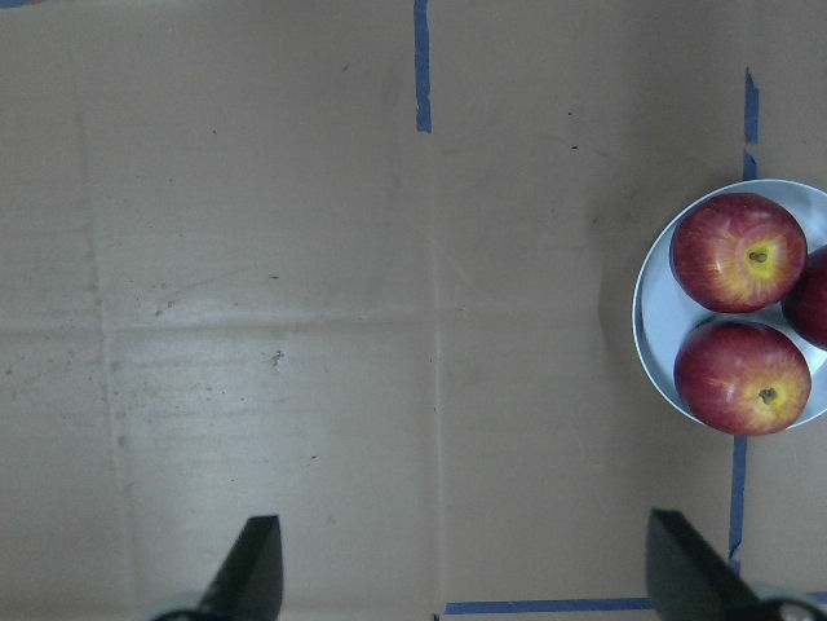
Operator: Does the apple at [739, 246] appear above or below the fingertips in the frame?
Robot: In the frame, the apple at [739, 246] is above the fingertips.
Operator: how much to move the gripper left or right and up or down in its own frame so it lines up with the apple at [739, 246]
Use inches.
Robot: The in-plane displacement from the gripper axis to the apple at [739, 246] amounts to 7 inches right and 3 inches up.
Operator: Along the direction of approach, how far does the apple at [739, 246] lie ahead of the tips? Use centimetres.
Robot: The remaining forward travel before the fingers are even with the apple at [739, 246] is 22 centimetres.
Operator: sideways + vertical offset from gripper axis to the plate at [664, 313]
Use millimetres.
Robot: In the end effector's frame, pointing the fingers straight at the plate at [664, 313] calls for a shift of 167 millimetres right and 28 millimetres up.
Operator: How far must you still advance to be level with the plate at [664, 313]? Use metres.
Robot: In the gripper's forward direction, the gap from the tips to the plate at [664, 313] measures 0.28 metres.
